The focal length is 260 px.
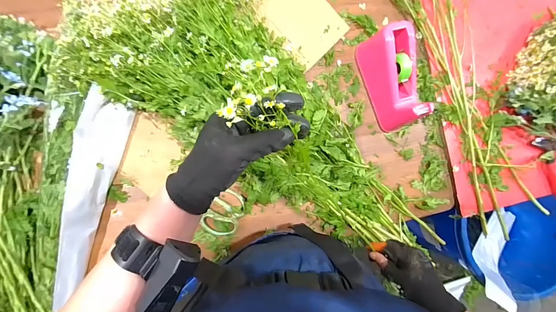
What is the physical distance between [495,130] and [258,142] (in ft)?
2.061

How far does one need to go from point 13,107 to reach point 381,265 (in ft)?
2.190

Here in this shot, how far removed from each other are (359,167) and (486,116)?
1.194ft

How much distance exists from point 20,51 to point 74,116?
0.519 ft

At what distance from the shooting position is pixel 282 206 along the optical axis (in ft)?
1.864

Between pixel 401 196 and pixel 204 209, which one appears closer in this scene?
pixel 204 209

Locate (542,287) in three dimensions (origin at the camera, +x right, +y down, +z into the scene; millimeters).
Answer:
(959, 478, 949)

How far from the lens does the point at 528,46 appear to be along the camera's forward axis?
64.0 centimetres

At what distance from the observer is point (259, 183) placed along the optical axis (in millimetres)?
494

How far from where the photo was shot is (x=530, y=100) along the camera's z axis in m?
0.575

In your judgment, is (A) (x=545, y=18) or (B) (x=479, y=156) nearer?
(B) (x=479, y=156)

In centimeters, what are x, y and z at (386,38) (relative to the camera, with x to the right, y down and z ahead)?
(20.7, -22.6, 50.3)

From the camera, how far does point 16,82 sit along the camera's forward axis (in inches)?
17.54

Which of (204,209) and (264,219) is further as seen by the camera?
(264,219)

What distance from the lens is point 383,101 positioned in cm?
55.3

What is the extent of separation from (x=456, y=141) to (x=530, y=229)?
897 mm

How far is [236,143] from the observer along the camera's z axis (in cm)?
27.0

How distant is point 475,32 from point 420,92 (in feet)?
0.728

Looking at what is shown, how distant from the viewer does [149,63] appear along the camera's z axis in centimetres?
44.2

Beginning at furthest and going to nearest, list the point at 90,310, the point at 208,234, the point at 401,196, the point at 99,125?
the point at 401,196 → the point at 208,234 → the point at 99,125 → the point at 90,310

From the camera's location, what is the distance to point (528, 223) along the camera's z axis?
1.114m

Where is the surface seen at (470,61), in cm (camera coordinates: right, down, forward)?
(43.7, -21.5, 59.4)

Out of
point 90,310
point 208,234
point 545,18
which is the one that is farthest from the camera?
point 545,18
